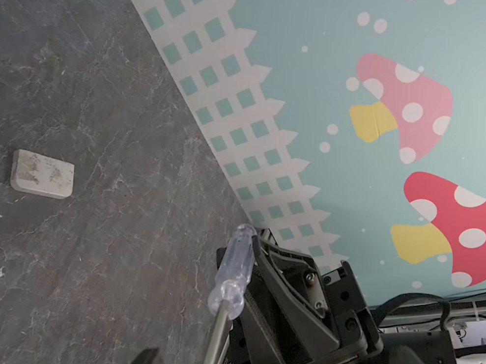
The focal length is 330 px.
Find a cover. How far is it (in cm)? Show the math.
Location: (42, 172)
Endpoints: (37, 195), (46, 156)
Apparent size = √((46 − 37)² + (195 − 156)²) = 40 px
True size ≈ 3.8 cm
Distance from the camera = focal length × true size / apparent size = 330 × 3.8 / 40 = 31.4 cm
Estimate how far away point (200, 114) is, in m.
0.652
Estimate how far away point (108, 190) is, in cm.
40.7
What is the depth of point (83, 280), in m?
0.354
